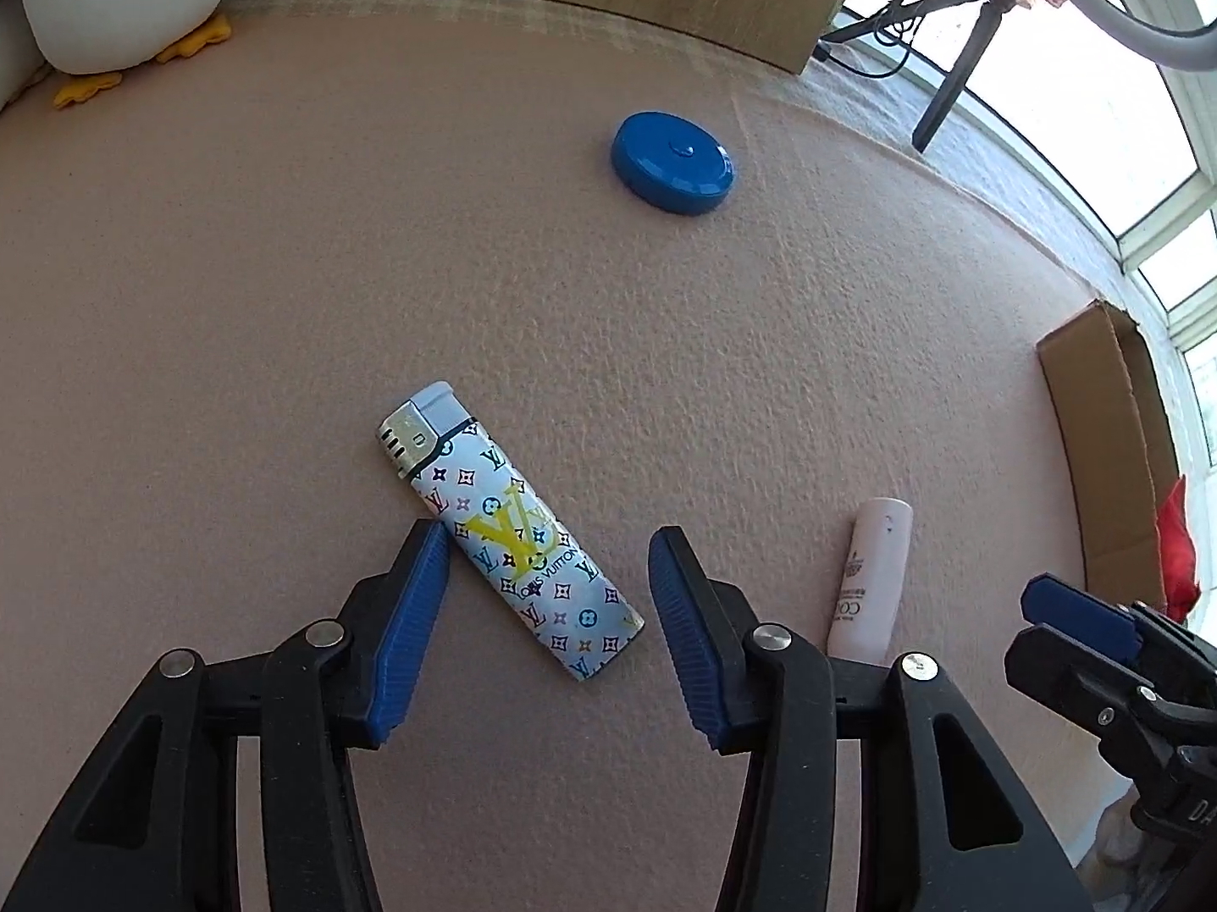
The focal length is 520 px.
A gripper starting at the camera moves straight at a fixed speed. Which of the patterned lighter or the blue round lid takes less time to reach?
The patterned lighter
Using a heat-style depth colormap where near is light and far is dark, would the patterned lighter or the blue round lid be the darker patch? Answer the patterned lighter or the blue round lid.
The blue round lid
